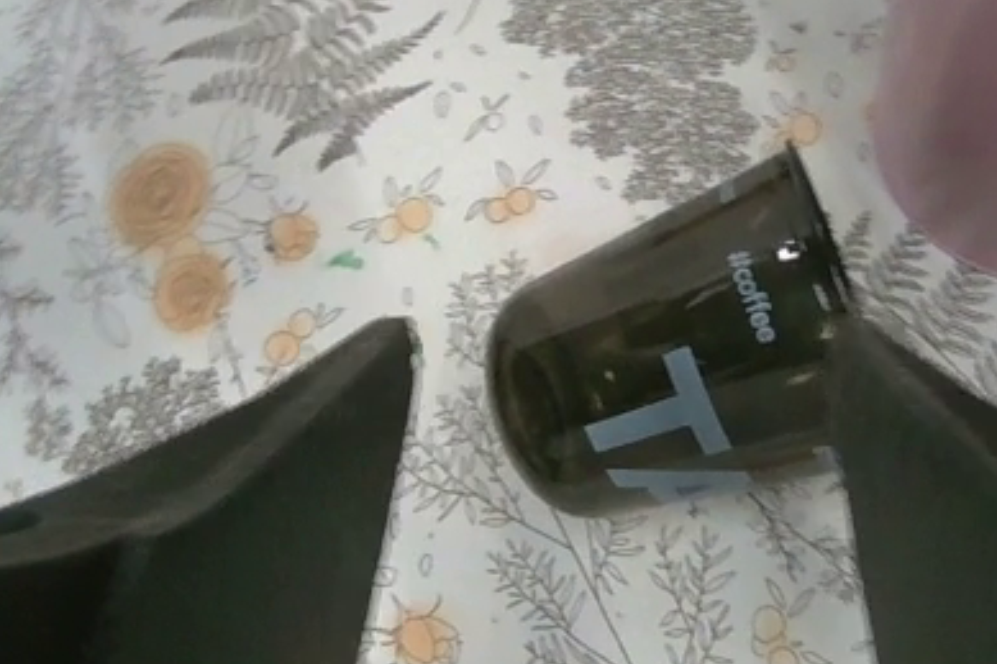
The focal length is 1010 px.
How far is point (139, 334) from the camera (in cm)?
34.2
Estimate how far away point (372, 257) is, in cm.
33.6
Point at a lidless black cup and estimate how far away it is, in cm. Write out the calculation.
Pixel: (654, 367)
Edge pixels: (619, 237), (745, 489)
Size in pixels = √((745 − 619)² + (489 − 237)²) = 282 px
Real size ≈ 6.6 cm
Distance from the camera = focal length × real size / size in pixels = 1010 × 6.6 / 282 = 23.6 cm
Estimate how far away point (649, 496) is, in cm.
24.7
